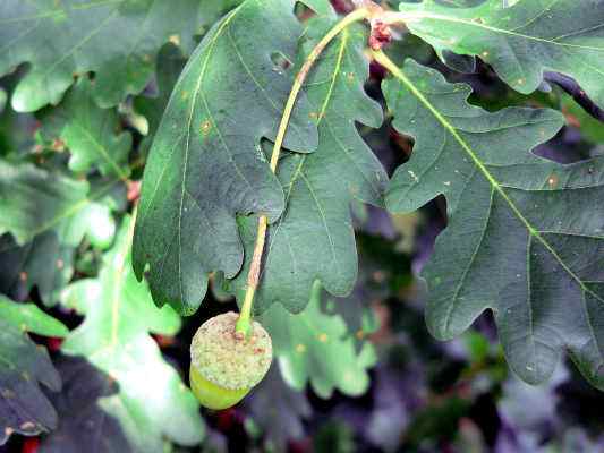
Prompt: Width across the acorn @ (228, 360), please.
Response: I'd estimate 15 millimeters.

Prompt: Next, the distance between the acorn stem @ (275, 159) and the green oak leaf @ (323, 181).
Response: The distance is about 12 millimeters.

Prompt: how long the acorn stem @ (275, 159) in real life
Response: It's 66 millimeters long.

